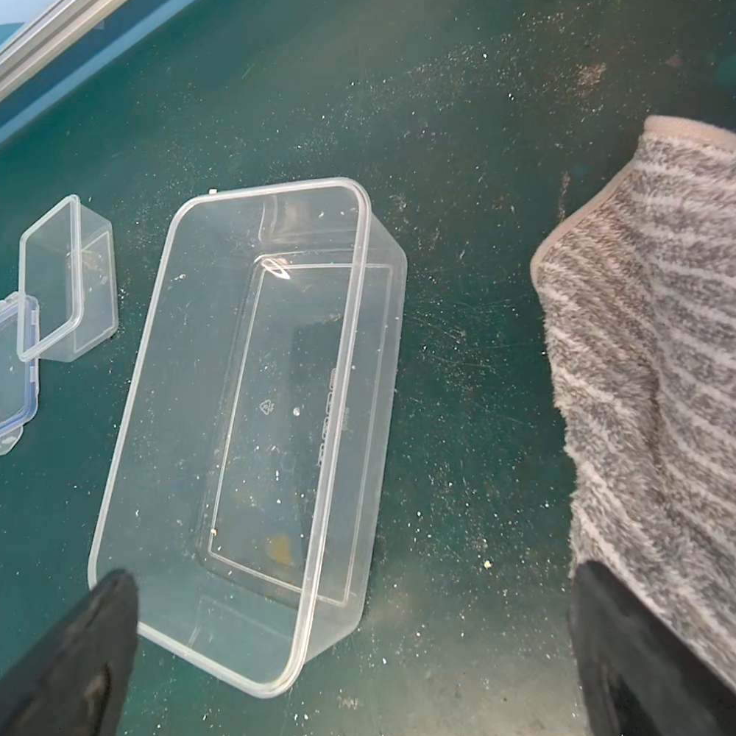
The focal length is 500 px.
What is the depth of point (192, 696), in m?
0.319
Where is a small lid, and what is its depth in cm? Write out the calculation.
Location: (4, 376)
Opposite edges: (1, 454), (11, 294)
Size in pixels = √((11 − 1)² + (454 − 294)²) = 160 px
True size ≈ 16.7 cm
Depth = focal length × true size ÷ size in pixels = 500 × 16.7 ÷ 160 = 52.2 cm
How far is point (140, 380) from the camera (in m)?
0.309
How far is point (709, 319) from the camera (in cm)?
18.9
